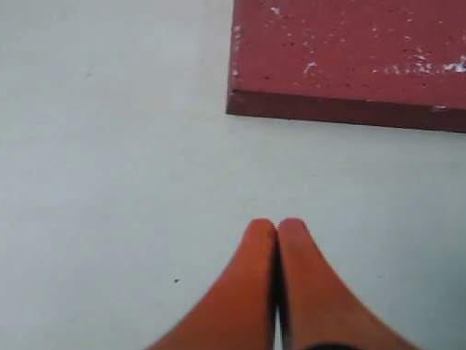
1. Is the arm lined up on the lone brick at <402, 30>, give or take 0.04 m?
No
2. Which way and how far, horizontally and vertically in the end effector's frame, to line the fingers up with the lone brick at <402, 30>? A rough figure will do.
8 cm right, 3 cm up
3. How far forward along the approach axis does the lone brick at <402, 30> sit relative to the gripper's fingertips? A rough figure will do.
19 cm
